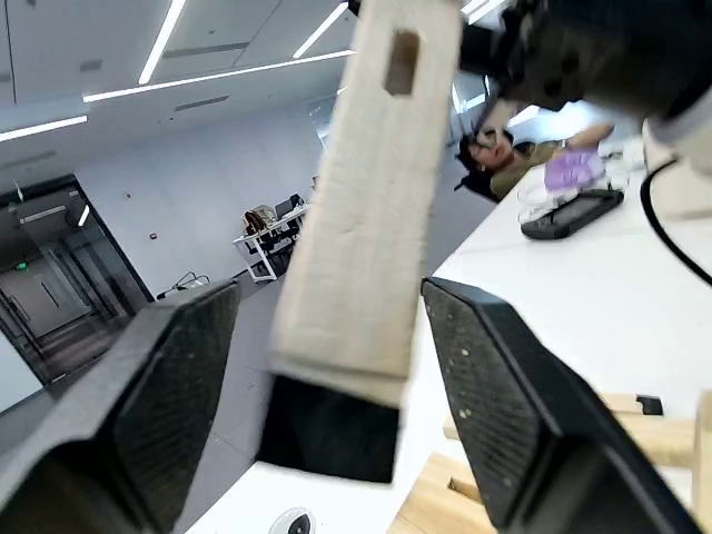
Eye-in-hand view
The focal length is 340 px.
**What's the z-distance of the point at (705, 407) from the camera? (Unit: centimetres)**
24.5

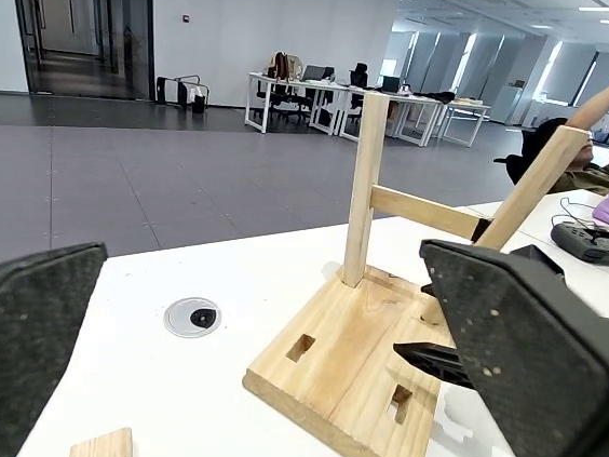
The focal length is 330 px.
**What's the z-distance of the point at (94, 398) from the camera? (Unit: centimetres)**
24.2

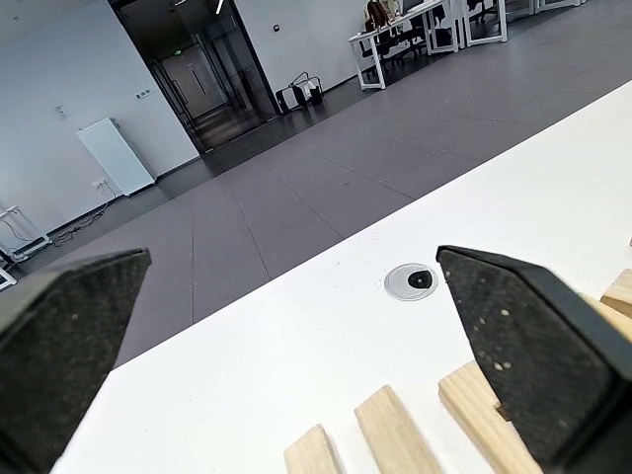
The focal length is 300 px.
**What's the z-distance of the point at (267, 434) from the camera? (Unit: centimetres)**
28.4

